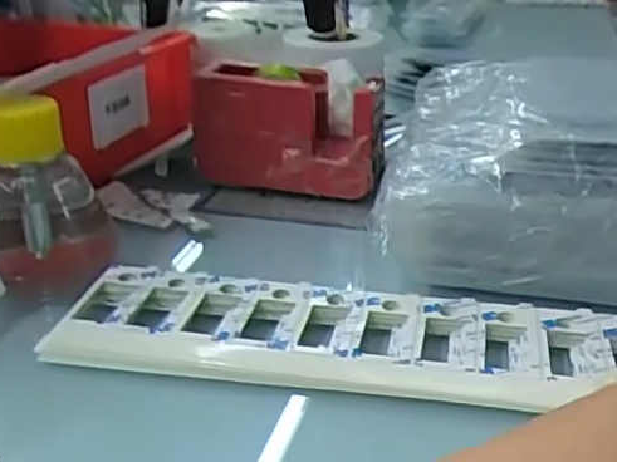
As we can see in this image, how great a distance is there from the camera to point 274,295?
393mm

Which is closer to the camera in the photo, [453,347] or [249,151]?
[453,347]

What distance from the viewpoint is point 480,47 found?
126.5 centimetres

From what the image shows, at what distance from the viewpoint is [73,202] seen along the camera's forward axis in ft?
1.42

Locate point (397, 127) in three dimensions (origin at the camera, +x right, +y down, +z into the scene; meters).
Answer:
(0.070, -0.081, 0.587)

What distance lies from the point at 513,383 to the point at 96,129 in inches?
13.69

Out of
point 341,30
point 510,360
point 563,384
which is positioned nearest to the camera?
point 563,384

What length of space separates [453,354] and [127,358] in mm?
154

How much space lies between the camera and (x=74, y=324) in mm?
370

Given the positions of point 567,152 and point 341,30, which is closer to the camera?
point 567,152

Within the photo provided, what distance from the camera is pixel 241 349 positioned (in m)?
0.35

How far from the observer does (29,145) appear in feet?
1.32

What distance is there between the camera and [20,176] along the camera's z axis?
0.41 m

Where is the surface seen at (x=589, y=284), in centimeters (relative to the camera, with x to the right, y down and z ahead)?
(14.4, 2.7, 38.1)

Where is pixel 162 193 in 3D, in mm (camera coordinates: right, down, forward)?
(-101, -26, 526)

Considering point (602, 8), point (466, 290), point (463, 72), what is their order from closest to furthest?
point (466, 290)
point (463, 72)
point (602, 8)

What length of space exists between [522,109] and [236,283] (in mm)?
177

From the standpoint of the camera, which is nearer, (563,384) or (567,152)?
(563,384)

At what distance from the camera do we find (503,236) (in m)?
0.38

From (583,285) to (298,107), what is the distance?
0.23m

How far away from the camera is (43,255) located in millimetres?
430

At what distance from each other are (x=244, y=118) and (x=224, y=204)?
6.1 cm

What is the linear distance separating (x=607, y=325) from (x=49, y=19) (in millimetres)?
554
